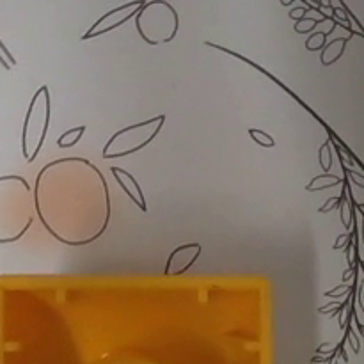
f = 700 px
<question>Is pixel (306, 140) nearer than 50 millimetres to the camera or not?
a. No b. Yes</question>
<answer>a. No</answer>
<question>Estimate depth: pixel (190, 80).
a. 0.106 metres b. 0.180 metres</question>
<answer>a. 0.106 metres</answer>
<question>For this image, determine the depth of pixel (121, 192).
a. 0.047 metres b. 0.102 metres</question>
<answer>b. 0.102 metres</answer>
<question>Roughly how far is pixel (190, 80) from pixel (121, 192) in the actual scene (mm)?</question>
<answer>20 millimetres.</answer>
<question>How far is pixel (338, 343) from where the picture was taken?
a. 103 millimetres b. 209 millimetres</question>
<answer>a. 103 millimetres</answer>
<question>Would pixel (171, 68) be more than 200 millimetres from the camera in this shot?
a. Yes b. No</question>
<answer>b. No</answer>
